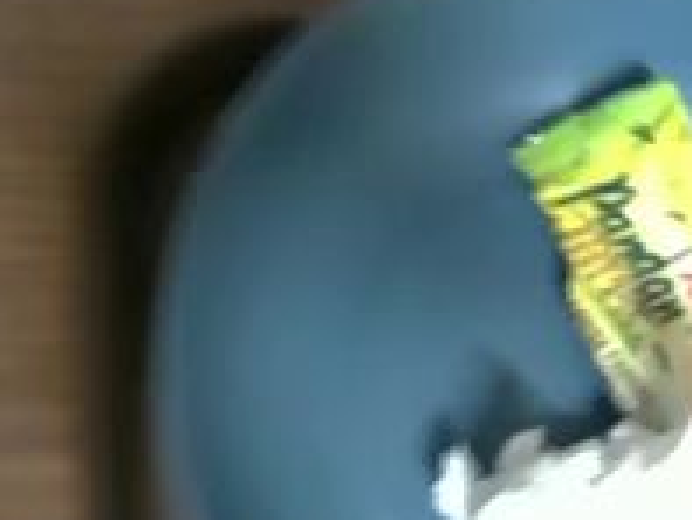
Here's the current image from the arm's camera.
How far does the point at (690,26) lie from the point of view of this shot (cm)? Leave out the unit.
28.5

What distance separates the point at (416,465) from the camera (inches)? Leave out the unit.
10.8

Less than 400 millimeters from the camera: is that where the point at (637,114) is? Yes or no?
yes

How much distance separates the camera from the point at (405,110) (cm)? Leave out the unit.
28.2

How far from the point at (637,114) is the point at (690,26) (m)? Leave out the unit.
0.026

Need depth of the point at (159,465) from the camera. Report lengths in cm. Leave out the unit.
26.8

